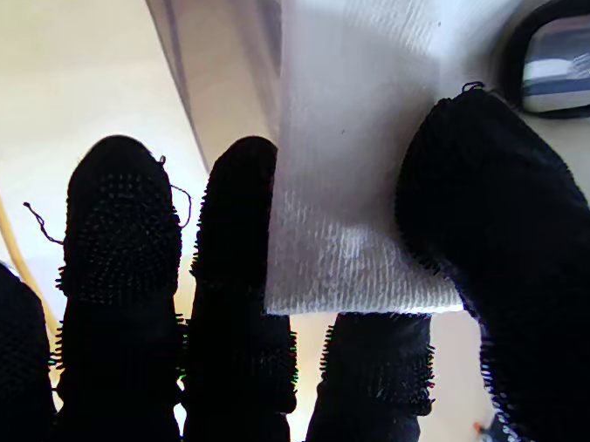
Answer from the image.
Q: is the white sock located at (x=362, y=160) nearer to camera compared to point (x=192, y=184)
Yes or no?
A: yes
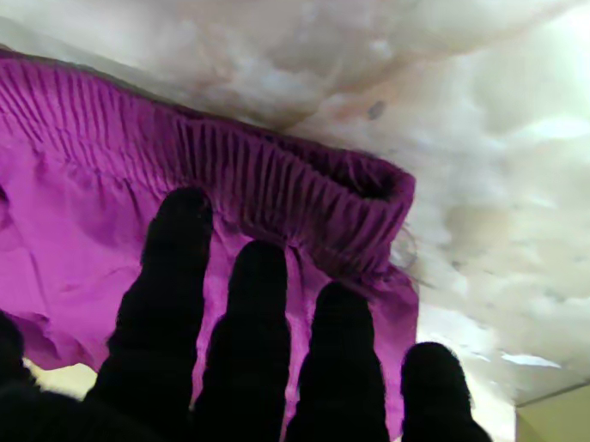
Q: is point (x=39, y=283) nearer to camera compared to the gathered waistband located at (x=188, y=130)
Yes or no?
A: no
